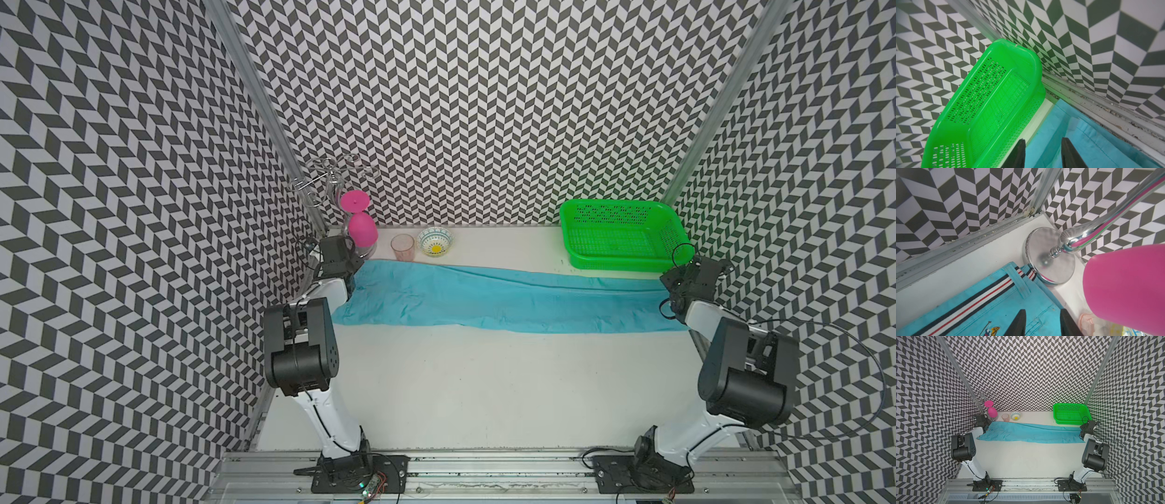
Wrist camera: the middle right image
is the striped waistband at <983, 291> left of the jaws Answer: yes
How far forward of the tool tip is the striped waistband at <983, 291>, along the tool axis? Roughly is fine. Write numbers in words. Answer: six centimetres
